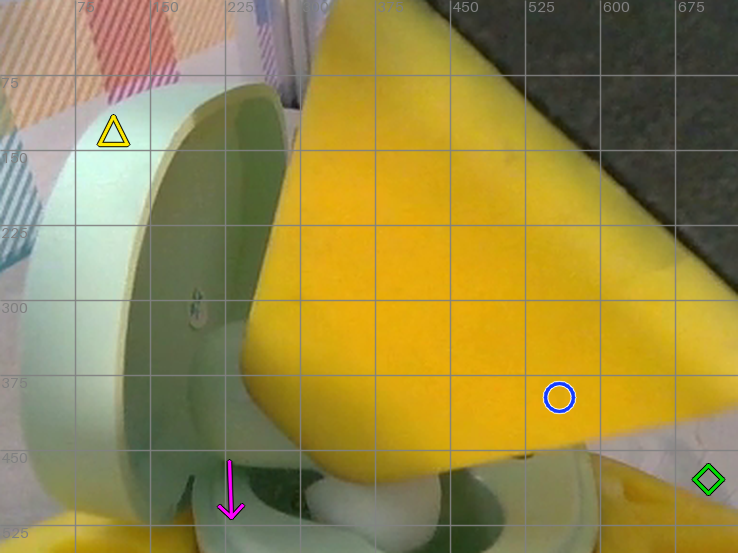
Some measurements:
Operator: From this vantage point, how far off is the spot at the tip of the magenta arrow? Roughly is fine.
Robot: About 7 cm
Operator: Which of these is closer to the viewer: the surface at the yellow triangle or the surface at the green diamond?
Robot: The surface at the yellow triangle
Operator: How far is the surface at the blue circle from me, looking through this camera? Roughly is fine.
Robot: About 4 cm
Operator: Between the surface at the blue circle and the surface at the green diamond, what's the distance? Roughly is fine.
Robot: About 34 cm
